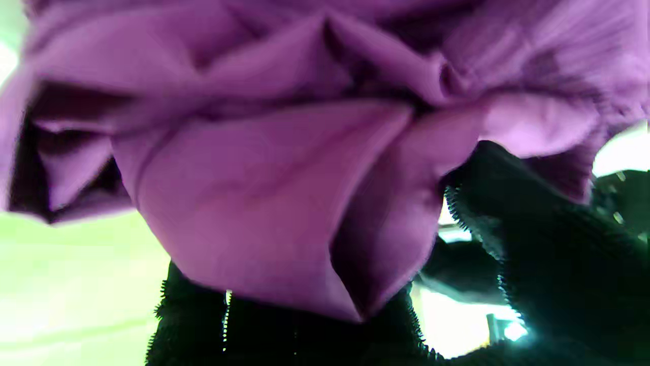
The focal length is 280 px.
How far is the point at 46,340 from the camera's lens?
14.3 centimetres

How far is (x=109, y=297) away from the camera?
16.8 centimetres

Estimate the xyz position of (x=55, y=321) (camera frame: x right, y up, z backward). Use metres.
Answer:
(-0.143, -0.073, -0.147)

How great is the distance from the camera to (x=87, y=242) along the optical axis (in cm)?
16.4

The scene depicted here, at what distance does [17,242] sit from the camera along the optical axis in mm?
139

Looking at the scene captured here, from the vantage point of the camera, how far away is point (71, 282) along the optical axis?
155 mm

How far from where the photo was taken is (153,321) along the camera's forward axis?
0.186 m

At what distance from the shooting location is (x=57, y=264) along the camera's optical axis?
15.1cm

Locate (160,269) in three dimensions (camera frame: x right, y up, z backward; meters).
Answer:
(-0.113, -0.059, -0.195)

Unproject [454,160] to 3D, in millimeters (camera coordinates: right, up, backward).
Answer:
(37, 7, -76)

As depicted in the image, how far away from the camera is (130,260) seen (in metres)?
0.181

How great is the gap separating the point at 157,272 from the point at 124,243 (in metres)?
0.030

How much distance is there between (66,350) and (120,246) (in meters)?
0.059

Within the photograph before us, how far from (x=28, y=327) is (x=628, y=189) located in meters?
0.369

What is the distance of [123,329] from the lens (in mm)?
172
